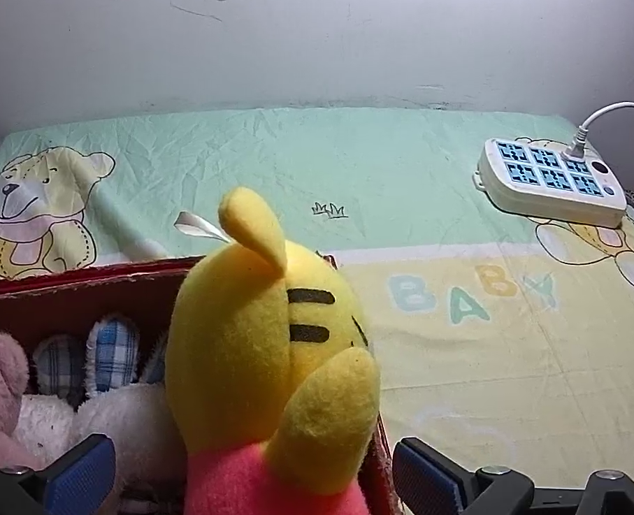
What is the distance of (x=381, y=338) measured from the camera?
400 millimetres

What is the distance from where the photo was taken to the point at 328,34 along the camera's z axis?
22.65 inches

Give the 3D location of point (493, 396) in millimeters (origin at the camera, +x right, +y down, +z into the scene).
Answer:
(135, 102, 370)

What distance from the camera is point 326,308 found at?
17.5 centimetres

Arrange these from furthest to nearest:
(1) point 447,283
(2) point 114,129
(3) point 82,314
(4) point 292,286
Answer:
(2) point 114,129 → (1) point 447,283 → (3) point 82,314 → (4) point 292,286

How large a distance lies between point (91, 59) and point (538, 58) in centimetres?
56.4

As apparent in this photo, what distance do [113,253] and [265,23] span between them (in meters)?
0.32

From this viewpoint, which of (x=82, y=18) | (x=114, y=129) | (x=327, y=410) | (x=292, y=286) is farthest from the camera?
(x=114, y=129)

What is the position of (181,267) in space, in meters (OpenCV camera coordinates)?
(-0.069, 0.005, 0.259)

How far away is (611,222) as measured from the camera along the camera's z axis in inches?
20.52

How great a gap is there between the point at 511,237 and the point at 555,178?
9.7 cm

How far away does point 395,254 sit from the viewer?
1.528 feet

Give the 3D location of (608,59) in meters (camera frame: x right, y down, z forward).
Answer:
(0.425, -0.293, 0.631)

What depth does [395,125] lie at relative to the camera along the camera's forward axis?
0.62 m

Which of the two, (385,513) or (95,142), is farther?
(95,142)

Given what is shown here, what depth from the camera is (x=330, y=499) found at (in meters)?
0.15

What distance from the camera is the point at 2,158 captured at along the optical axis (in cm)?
53.0

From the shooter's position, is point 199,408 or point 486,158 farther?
point 486,158

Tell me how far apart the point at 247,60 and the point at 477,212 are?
0.31 meters

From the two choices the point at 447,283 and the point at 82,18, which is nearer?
the point at 447,283

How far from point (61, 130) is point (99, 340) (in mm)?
431

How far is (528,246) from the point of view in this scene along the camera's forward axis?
492 millimetres

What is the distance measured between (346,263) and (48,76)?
41.9cm
